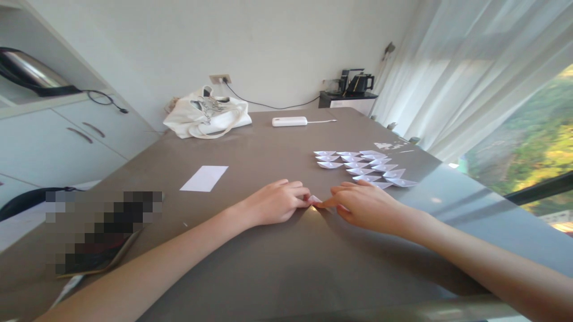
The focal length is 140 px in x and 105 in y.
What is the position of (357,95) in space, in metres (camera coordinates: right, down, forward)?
(0.568, -0.747, 1.194)

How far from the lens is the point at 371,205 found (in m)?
0.191

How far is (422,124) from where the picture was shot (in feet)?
3.426

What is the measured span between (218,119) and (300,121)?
33.4 cm

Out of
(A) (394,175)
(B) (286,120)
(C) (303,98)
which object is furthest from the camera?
(C) (303,98)

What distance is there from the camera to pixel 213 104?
54.4cm

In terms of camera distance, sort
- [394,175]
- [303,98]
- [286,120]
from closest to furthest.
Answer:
[394,175], [286,120], [303,98]

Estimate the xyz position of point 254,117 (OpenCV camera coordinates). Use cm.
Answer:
(-17.2, -29.4, 70.0)

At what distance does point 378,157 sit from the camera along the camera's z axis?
0.387 metres

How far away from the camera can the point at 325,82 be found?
1.236 meters

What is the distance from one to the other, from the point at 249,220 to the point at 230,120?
0.537 m

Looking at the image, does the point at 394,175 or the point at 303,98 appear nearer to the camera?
the point at 394,175

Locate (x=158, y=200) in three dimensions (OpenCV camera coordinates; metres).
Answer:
(-0.287, 0.112, 0.312)

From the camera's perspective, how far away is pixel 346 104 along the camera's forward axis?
2.007 meters

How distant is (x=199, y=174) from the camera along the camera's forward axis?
36.8 cm

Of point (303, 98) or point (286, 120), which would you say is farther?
point (303, 98)

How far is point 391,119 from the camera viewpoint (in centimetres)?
128.4

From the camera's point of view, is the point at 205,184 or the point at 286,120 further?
the point at 286,120

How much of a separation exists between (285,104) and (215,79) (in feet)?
1.988

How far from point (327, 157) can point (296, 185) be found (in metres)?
0.180

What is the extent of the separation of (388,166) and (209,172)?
0.457 meters

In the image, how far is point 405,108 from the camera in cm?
114.6

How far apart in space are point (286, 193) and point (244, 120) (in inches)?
20.08
